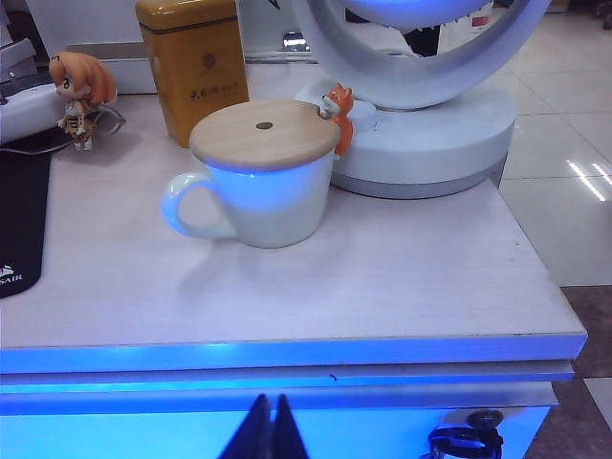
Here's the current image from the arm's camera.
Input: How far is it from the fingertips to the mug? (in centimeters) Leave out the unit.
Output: 20.3
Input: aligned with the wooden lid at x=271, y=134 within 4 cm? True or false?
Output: True.
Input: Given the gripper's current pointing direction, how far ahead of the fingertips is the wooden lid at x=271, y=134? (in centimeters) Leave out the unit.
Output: 21.8
